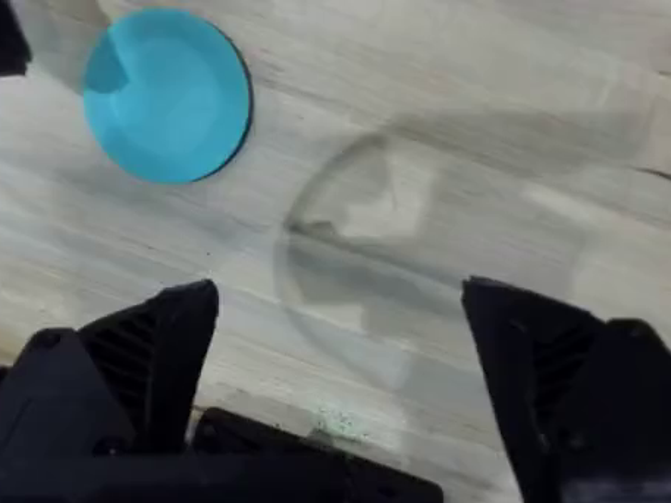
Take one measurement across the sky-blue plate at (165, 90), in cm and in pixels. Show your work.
Physical size ≈ 11.5 cm
Opposite edges: (84, 96), (250, 96)
Size in the image = 250 - 84 = 166 px
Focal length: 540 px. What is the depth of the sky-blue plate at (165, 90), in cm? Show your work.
Depth = focal length * physical size / size in the image = 540 * 11.5 / 166 = 37.4 cm
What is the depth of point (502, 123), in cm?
36.1
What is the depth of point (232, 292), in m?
0.40
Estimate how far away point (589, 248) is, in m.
0.37
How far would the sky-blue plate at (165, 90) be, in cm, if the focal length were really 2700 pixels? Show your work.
Depth = focal length * physical size / size in the image = 2700 * 11.5 / 166 = 187.0 cm
